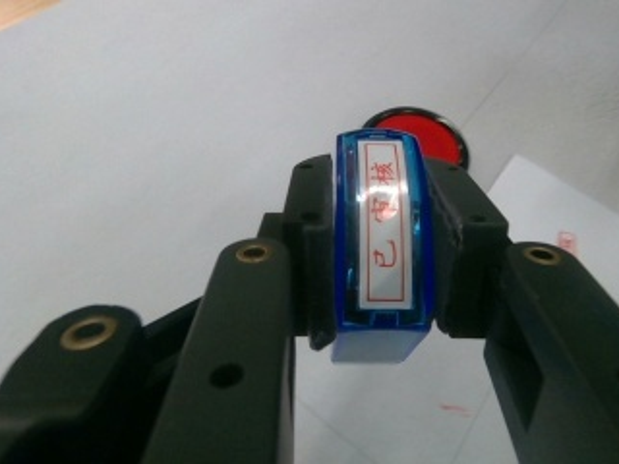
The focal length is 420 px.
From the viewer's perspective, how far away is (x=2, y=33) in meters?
0.311

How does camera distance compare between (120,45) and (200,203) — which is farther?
(120,45)

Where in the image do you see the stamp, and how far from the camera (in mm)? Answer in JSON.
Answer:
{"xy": [378, 254], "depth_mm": 88}

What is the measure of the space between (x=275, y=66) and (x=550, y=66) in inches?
8.31

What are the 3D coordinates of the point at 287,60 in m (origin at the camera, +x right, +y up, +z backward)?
(-0.015, 0.123, -0.305)

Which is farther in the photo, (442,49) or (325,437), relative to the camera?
(442,49)

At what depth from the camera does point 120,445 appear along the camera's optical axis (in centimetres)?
6.0

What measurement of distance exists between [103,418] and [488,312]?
0.070 metres

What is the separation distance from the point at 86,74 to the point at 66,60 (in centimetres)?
2.0

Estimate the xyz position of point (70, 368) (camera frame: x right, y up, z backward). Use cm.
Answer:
(-3.1, -1.8, -5.8)

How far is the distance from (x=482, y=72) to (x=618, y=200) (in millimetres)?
132

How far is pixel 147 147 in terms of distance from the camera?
262mm

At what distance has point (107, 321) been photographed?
6.7 cm

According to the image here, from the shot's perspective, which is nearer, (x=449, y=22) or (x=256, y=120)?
(x=256, y=120)

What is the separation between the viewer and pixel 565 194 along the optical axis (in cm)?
24.8

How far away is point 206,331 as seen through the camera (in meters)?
0.062

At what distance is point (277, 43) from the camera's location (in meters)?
0.314

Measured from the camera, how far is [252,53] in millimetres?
309
